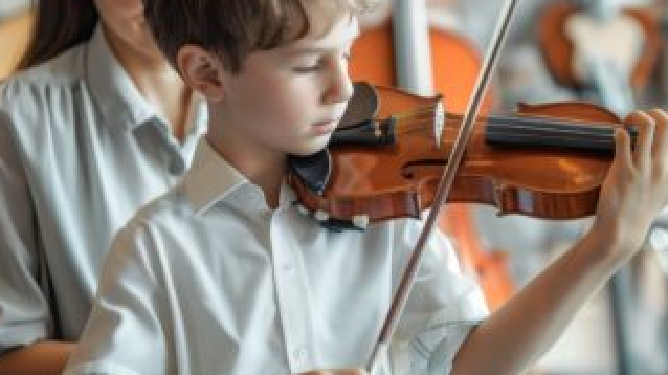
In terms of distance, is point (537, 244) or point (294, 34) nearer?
point (294, 34)

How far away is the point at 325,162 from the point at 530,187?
0.66 ft

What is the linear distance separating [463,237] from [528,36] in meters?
0.81

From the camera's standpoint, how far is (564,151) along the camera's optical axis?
134 cm

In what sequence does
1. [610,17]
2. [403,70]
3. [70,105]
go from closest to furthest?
[70,105]
[403,70]
[610,17]

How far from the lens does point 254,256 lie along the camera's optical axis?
1.27 m

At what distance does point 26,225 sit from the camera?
59.1 inches

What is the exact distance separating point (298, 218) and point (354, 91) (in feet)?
0.77

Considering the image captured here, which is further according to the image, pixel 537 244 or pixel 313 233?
pixel 537 244

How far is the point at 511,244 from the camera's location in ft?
10.9

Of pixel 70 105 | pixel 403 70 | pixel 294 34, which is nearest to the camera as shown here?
pixel 294 34

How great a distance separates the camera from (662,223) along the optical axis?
3117 millimetres

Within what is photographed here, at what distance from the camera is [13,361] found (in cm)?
147

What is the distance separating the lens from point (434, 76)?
9.21 ft

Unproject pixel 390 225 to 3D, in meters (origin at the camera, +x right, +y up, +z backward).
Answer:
(0.05, -0.04, -1.33)

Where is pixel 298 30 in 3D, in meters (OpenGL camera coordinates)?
(-0.03, 0.13, -1.20)

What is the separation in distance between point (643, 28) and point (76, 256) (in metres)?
2.09

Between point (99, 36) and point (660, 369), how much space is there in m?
2.21

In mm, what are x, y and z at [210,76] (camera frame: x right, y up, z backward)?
(-111, 99, -1272)

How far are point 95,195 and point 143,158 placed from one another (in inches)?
2.9

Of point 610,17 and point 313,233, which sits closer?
point 313,233

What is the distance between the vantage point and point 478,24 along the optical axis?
3301 mm

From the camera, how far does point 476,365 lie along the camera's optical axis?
1.27m
